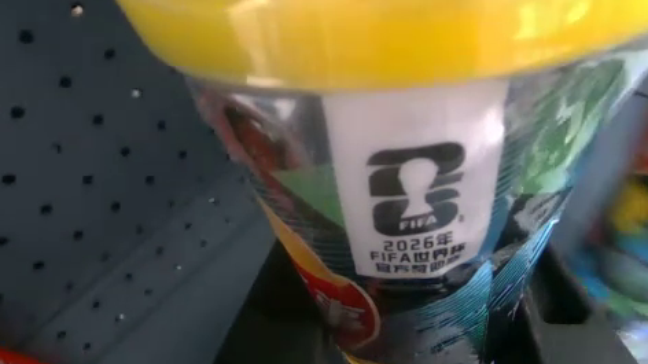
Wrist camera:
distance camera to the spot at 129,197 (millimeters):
269
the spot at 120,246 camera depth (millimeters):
277
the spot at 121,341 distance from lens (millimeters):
304
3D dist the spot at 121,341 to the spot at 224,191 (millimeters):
119
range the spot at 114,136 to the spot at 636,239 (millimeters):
260
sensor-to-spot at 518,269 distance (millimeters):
61
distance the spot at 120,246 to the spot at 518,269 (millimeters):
263
